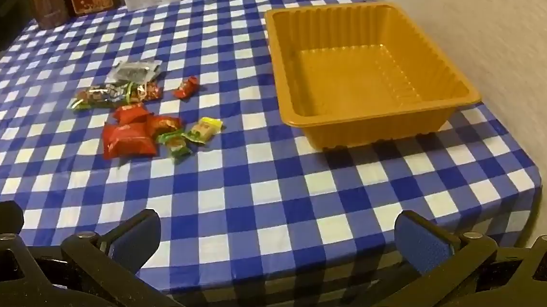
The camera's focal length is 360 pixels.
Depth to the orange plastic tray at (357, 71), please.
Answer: 19.8 in.
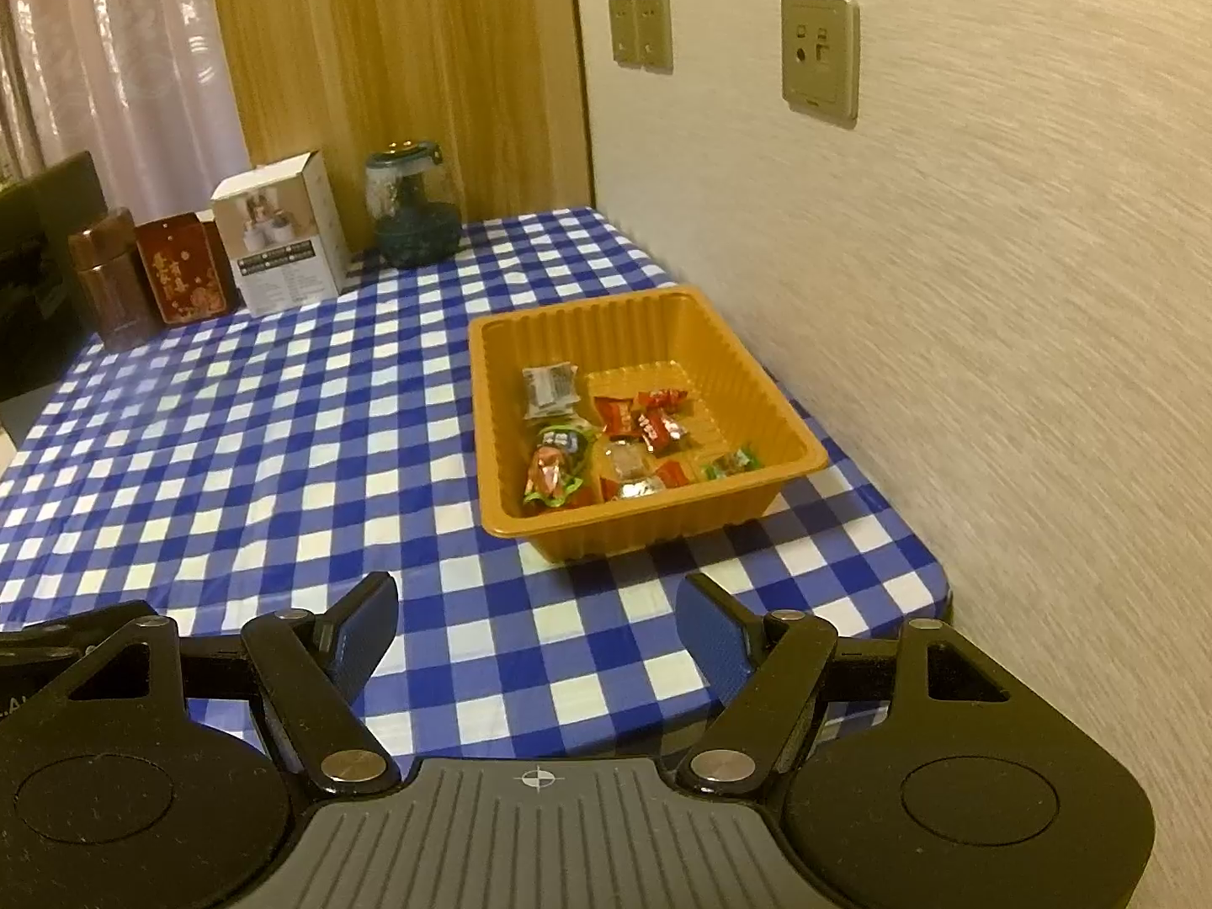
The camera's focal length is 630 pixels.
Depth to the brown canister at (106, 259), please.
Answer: 28.1 in.
